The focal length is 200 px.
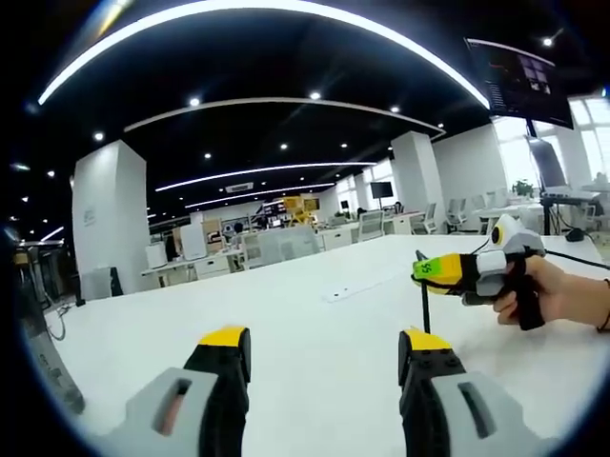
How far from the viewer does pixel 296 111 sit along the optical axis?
119.50 inches

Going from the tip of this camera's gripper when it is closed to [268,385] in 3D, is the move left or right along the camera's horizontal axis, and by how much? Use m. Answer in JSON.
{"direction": "left", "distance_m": 0.062}

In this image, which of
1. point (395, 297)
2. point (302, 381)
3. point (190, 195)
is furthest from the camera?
point (190, 195)

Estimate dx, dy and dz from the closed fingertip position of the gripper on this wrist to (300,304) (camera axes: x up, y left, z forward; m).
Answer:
(-0.112, 0.043, 0.327)

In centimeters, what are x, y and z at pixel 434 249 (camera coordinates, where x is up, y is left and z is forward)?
(-5.7, -43.7, 68.4)

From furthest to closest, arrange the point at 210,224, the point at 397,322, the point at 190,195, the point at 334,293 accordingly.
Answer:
the point at 190,195 → the point at 210,224 → the point at 334,293 → the point at 397,322

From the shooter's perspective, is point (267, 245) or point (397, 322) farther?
point (267, 245)

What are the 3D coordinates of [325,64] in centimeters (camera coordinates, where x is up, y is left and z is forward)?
(219.4, -6.6, 189.0)

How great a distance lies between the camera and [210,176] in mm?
4256

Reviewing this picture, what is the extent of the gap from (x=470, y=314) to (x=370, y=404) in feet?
0.71

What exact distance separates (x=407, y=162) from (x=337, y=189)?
230.6cm

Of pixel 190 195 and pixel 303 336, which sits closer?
pixel 303 336

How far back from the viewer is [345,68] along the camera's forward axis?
1.99 m

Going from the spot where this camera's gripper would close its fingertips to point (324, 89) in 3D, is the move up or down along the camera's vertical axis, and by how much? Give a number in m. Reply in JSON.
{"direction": "up", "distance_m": 2.257}

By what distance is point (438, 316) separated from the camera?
269 millimetres

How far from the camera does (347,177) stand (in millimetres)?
5785

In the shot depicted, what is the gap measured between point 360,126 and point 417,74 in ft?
6.16

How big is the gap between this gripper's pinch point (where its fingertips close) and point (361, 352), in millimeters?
169

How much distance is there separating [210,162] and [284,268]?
435.1 cm

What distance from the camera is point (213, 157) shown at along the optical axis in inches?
150.32

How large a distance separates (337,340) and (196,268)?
218.4 centimetres

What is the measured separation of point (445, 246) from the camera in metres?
0.69

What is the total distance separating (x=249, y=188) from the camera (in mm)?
5319

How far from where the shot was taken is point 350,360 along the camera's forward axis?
22.6cm

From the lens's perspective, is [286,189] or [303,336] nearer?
[303,336]

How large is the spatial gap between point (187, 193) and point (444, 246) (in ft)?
20.02

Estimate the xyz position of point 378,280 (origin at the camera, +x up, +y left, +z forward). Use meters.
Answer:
(-0.121, -0.155, 0.510)
